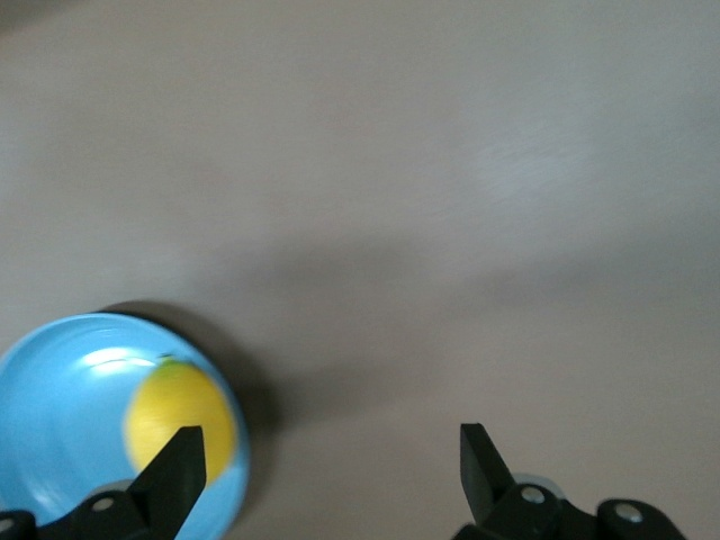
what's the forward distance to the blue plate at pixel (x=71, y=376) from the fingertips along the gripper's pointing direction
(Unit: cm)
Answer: 15.1 centimeters
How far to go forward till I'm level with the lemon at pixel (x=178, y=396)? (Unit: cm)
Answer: 10.7 centimeters
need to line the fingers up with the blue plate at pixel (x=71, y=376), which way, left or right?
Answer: left
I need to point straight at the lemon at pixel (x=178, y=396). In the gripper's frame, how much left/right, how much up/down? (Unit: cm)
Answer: 10.4 centimeters left, 3.1 centimeters down
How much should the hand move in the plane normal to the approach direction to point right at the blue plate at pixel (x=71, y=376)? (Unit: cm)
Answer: 20.1 centimeters left, 3.4 centimeters down
